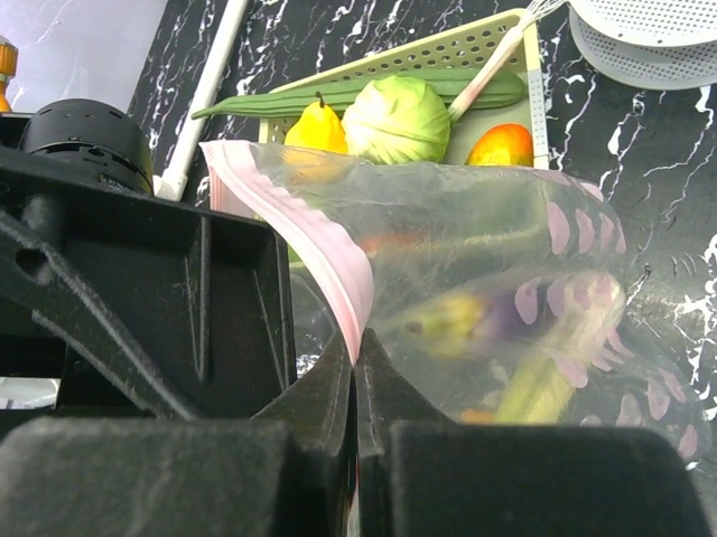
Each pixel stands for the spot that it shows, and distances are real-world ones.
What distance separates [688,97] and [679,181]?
0.251 feet

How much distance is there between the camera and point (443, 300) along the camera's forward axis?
0.684 feet

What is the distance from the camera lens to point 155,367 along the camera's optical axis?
109 mm

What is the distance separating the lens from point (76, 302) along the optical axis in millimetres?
108

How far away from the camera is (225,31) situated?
2.331 ft

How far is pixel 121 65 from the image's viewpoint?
0.83m

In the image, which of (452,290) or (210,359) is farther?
(452,290)

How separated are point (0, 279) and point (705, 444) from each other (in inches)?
17.65

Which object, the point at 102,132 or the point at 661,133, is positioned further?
the point at 661,133

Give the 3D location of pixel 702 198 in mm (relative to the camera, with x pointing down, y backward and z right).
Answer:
(-58, -398, 285)

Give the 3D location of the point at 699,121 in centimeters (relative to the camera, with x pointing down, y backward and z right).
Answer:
(-12.6, -41.0, 29.1)

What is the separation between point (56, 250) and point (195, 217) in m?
0.04

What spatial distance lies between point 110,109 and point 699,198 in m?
0.43

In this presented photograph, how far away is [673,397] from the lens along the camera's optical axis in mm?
371

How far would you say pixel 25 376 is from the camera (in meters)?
0.17

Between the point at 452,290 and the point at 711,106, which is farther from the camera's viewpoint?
the point at 711,106

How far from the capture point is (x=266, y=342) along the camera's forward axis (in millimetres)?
134
